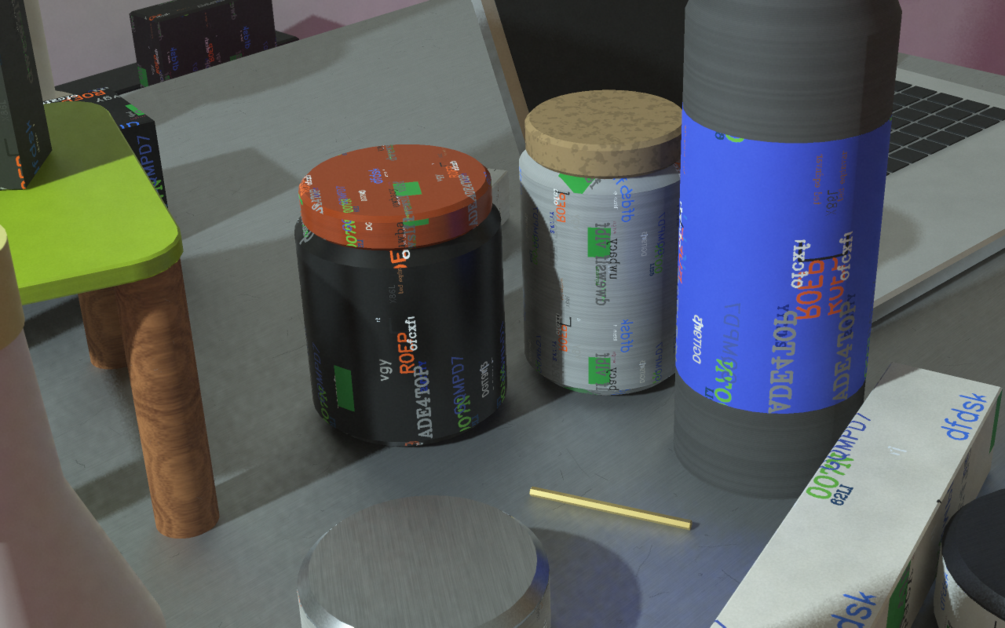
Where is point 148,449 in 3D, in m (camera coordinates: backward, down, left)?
(-0.547, 0.051, 0.133)

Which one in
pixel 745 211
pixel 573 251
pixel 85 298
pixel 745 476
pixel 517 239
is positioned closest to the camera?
pixel 745 211

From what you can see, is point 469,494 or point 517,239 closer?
point 469,494

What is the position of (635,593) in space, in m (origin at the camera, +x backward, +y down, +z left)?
(-0.525, 0.101, -0.048)

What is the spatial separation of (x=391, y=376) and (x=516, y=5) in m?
0.300

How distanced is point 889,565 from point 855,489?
0.140ft

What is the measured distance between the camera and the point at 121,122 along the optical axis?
764mm

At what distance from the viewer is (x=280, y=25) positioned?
2.876 m

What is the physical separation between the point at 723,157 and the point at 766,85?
33 mm

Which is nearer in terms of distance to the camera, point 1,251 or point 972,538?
point 1,251

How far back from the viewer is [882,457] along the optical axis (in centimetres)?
52.6

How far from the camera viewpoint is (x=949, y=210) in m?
0.778

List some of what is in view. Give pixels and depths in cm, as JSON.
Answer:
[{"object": "jar", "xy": [402, 293], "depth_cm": 57.5}]

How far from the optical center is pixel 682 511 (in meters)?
0.568

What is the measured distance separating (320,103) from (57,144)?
1.328ft

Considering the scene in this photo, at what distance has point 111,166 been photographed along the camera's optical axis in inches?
22.71

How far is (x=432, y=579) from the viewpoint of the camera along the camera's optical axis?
0.481 m

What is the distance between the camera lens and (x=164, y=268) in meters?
0.509
